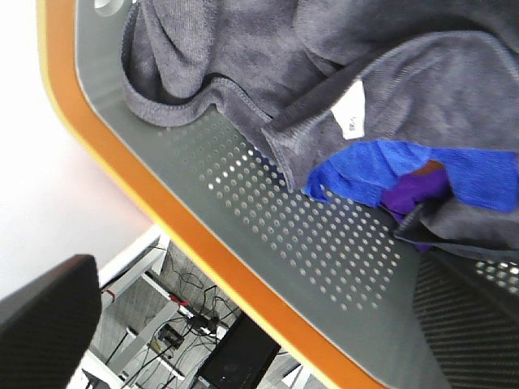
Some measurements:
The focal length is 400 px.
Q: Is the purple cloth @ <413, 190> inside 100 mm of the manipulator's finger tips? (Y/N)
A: N
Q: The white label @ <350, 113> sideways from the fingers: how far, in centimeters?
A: 6.1 cm to the right
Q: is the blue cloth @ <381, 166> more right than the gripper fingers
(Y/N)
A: Y
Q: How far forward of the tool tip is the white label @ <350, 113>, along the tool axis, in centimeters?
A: 15.0 cm
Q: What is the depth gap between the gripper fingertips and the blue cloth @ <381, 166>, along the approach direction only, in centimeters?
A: 20.8 cm
